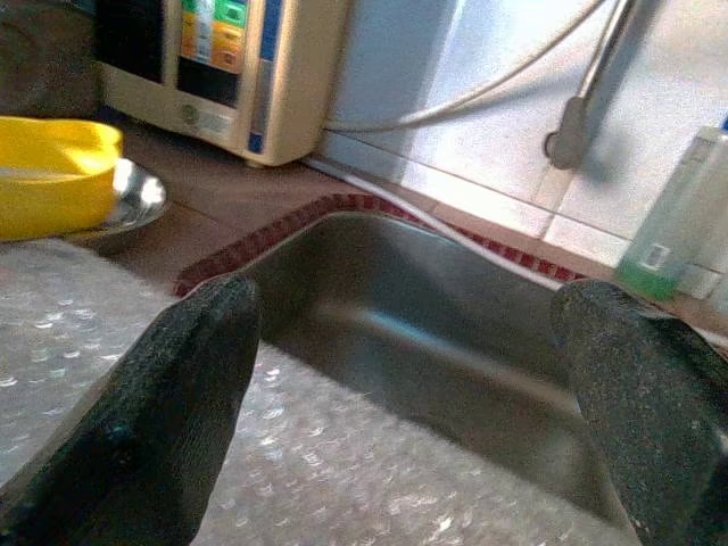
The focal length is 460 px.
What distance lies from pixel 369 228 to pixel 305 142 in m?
0.115

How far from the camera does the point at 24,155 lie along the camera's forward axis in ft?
1.001

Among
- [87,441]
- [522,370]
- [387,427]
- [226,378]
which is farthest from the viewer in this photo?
[522,370]

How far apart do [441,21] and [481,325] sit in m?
0.332

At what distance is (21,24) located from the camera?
0.387 metres

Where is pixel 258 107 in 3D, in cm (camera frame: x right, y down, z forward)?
(-9.5, -15.0, 42.7)

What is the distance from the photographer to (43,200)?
0.793ft

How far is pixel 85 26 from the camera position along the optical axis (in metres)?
0.428

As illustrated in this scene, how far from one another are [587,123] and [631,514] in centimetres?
48.2

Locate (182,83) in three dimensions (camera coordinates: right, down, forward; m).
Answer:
(-0.171, -0.178, 0.439)

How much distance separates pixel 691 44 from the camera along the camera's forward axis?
42.1 cm

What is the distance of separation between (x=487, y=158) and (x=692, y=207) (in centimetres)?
20.4

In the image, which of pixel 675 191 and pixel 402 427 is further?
pixel 675 191

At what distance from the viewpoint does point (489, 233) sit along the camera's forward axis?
509mm

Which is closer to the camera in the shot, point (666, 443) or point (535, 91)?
point (666, 443)

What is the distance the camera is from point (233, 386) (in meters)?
0.083

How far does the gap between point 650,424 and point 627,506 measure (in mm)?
15

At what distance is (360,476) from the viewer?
15.9 cm

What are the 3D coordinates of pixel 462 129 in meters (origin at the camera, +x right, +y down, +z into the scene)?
(0.117, -0.158, 0.518)

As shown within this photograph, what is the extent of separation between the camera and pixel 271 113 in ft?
1.401

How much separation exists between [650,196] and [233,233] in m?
0.425

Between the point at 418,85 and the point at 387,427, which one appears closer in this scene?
the point at 387,427

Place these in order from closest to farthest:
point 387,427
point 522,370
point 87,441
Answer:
point 87,441 < point 387,427 < point 522,370
